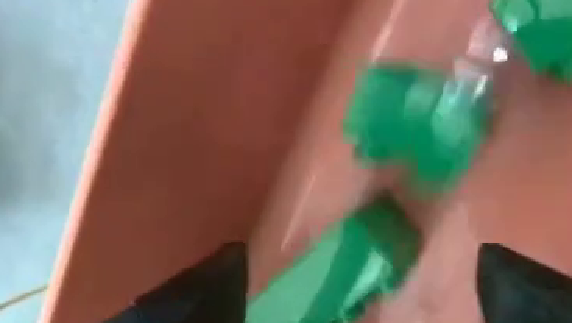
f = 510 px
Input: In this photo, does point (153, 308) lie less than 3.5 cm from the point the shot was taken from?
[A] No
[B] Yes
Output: [A] No
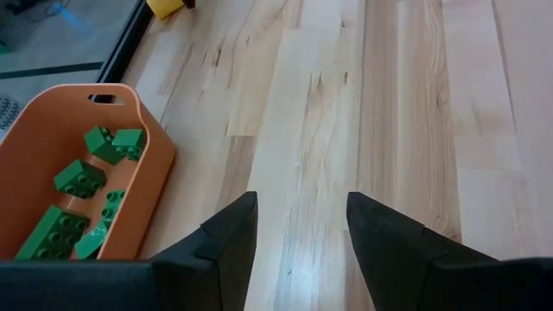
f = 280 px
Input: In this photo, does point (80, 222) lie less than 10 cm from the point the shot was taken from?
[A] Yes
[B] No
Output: [B] No
